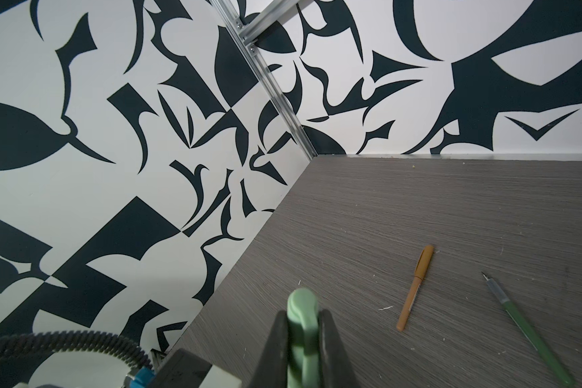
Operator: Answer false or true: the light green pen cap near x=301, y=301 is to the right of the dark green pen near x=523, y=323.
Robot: False.
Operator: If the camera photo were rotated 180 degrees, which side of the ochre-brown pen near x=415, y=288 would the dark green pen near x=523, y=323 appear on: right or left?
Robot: Left.
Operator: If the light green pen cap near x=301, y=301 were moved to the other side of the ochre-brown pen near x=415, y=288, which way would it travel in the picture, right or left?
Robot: Right.
